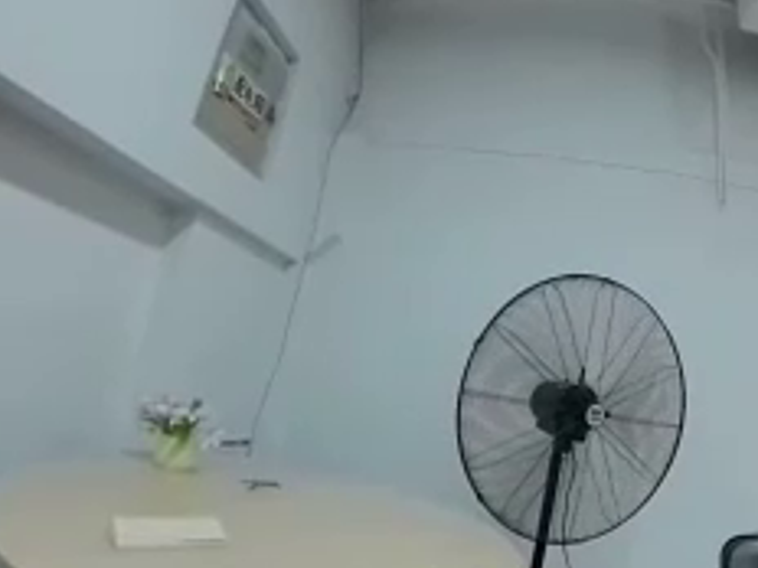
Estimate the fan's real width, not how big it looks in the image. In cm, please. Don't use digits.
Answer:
seventy centimetres
